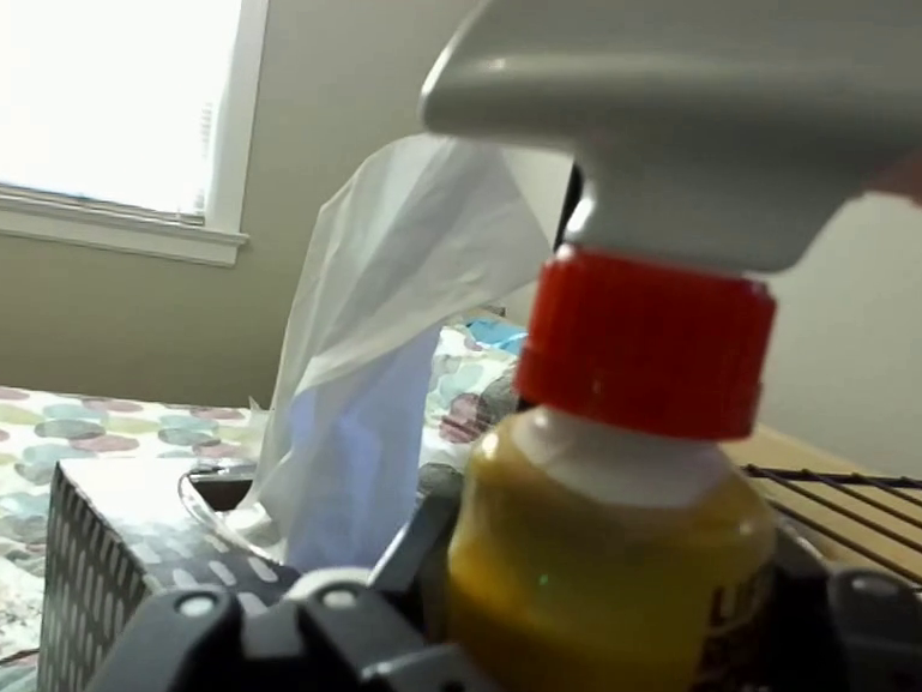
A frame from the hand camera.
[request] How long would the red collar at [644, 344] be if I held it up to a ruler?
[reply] 3.2 cm.
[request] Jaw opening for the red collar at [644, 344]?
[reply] 2.2 cm.
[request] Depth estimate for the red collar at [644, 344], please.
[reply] 11.5 cm.
